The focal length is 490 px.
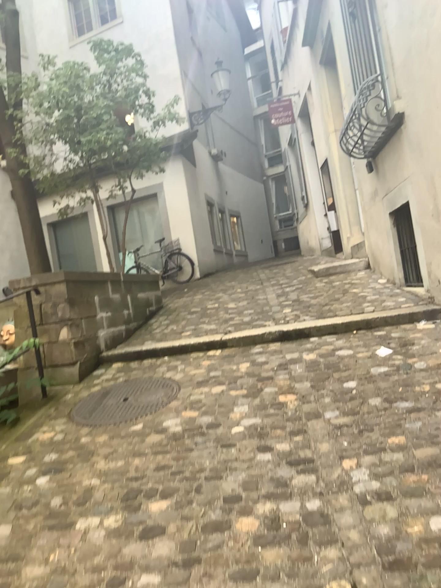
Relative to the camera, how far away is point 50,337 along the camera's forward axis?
3.83 m

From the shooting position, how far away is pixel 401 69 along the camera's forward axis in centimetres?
364

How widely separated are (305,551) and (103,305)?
122 inches

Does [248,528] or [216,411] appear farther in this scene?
[216,411]

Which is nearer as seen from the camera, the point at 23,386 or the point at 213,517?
the point at 213,517

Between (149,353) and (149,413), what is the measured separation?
122 centimetres

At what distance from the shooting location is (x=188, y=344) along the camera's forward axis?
410 cm

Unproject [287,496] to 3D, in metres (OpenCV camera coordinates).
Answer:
(0.27, 0.83, 1.96)

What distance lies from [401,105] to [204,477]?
3.21 metres

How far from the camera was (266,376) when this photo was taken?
318 cm

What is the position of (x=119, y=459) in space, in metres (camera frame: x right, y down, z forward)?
(-0.49, 0.85, 2.43)

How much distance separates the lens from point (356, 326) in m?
3.81

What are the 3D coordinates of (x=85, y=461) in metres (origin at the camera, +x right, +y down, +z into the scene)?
(-0.67, 0.87, 2.46)

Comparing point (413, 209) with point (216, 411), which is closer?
point (216, 411)

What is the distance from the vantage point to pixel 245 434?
2.49 meters

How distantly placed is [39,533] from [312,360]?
197 cm

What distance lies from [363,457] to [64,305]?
2.66 metres

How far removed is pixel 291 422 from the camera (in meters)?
2.52

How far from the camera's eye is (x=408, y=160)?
3.91 meters

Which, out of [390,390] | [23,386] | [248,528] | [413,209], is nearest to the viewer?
[248,528]

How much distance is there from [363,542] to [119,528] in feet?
3.00

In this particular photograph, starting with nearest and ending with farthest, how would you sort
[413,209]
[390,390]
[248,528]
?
[248,528] → [390,390] → [413,209]

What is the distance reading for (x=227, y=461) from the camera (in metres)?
2.27
